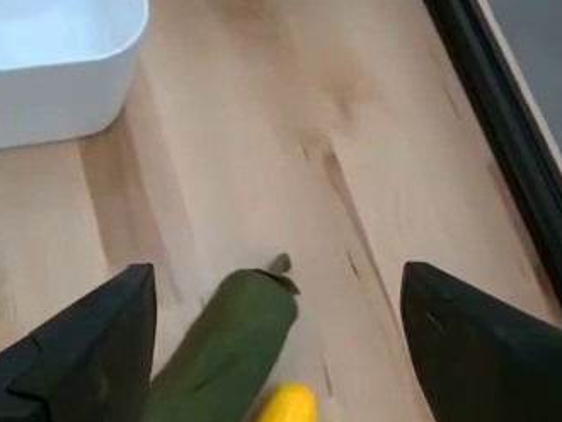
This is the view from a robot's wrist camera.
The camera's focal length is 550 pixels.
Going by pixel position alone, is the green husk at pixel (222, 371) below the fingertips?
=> Yes.
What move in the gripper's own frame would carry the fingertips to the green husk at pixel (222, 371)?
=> 1.4 centimetres left, 9.1 centimetres down and 9.1 centimetres forward.
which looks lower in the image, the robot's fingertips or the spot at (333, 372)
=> The spot at (333, 372).
